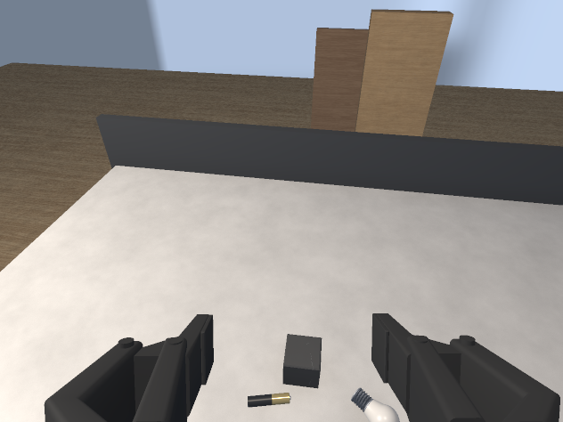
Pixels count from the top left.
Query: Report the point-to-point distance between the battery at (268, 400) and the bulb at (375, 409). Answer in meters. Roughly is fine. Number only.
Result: 0.11
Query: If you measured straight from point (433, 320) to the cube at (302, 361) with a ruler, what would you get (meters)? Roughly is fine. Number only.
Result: 0.20
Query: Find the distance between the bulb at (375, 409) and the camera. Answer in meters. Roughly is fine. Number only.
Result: 0.35
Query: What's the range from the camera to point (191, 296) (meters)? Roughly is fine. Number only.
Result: 0.49
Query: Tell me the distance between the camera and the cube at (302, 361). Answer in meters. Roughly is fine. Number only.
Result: 0.37
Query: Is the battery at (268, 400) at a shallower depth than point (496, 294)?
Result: Yes.
